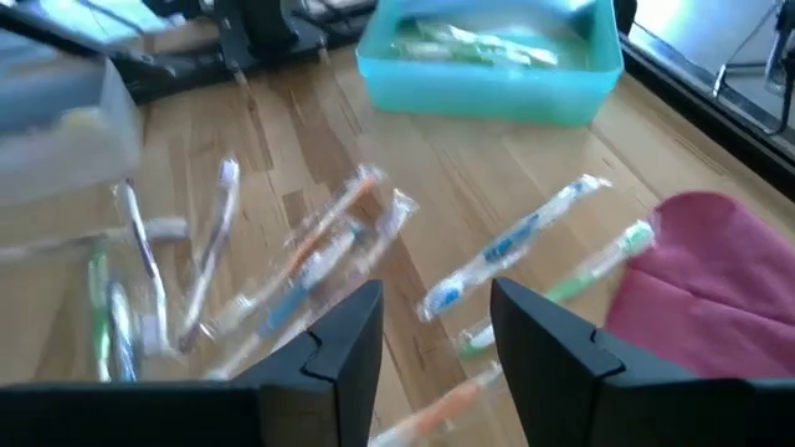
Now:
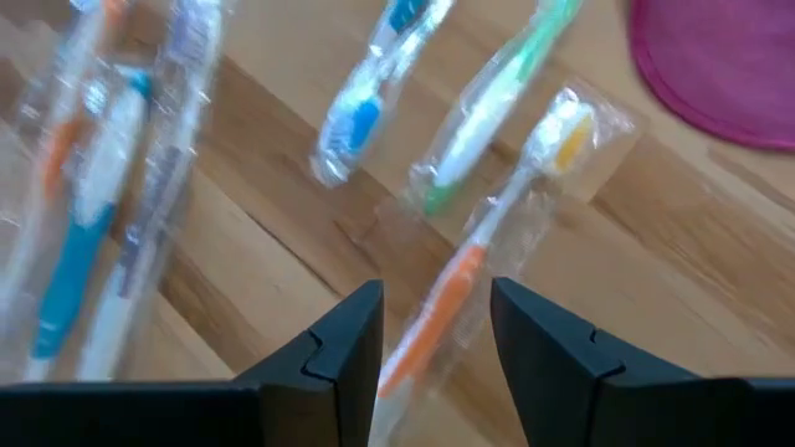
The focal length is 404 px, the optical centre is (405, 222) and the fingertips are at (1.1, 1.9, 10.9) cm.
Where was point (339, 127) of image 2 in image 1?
[437, 295]
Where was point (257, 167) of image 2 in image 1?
[391, 294]
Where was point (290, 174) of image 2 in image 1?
[404, 306]
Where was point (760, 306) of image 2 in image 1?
out of view
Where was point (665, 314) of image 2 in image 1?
out of view
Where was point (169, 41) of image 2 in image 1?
[380, 221]
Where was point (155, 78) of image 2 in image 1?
[364, 233]
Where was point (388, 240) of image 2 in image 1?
[436, 359]
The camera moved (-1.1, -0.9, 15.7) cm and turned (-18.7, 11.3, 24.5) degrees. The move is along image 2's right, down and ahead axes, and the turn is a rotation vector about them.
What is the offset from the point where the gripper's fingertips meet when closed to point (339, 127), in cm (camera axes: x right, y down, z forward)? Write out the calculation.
In image 1: (437, 295)
Lens distortion: small
With the camera's turn undone = (437, 295) rotated by (18.7, -11.3, -24.5) degrees = (358, 163)
Parallax in y = 163 - 127 = 36 px
Pixels from centre = 163 - 222 = -59 px
Depth = (focal length * move down - pixels from centre * move ahead) / parallax = (404 * (-0.9) - (-59) * 15.7) / 36 = (-363.6 - (-926.3)) / 36 = 562.7 / 36 = 15.6 cm
Right of the camera = (x - centre x) * depth / focal length = (339 - 405) * 15.6 / 404 = -2.5 cm
Down from the camera = (y - centre y) * depth / focal length = (127 - 222) * 15.6 / 404 = -3.7 cm
From the fingertips = (right, down, depth) - fingertips = (-2.5, -3.7, 15.6) - (1.1, 1.9, 10.9) = (-3.6, -5.6, 4.7) cm
Between the fingers? no
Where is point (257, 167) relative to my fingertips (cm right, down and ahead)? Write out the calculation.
In image 1: (391, 294)
Lens distortion: small
With the camera's turn undone = (391, 294) rotated by (18.7, -11.3, -24.5) degrees = (315, 181)
Parallax in x = 315 - 257 = 58 px
Pixels from centre = 315 - 405 = -90 px
Depth = (focal length * move right - pixels from centre * move ahead) / parallax = (404 * (-1.1) - (-90) * 15.7) / 58 = (-444.4 - (-1413)) / 58 = 968.6 / 58 = 16.7 cm
Right of the camera = (x - centre x) * depth / focal length = (257 - 405) * 16.7 / 404 = -6.1 cm
Down from the camera = (y - centre y) * depth / focal length = (167 - 222) * 16.7 / 404 = -2.3 cm
From the fingertips = (right, down, depth) - fingertips = (-6.1, -2.3, 16.7) - (1.1, 1.9, 10.9) = (-7.2, -4.2, 5.8) cm
Between the fingers? no
